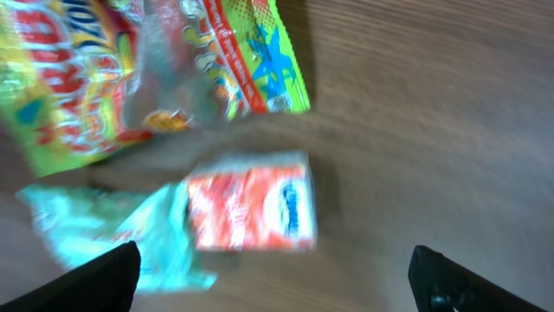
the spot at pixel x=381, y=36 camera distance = 14 centimeters
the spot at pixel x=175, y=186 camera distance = 16 centimeters
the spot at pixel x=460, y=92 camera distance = 15 centimeters
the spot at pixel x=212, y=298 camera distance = 22 centimeters
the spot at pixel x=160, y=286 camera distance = 17 centimeters
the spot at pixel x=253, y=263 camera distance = 20 centimeters
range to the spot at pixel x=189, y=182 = 15 centimeters
